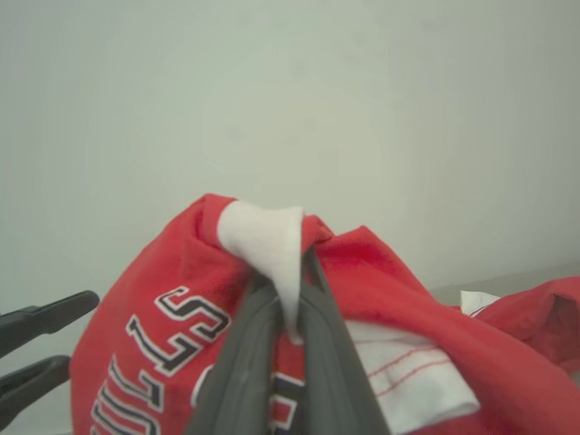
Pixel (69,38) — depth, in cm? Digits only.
55.7

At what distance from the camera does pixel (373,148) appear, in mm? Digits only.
594

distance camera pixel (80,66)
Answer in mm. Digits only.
566

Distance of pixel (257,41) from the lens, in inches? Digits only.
22.1

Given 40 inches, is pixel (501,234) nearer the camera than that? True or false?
True

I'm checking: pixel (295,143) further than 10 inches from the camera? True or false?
True

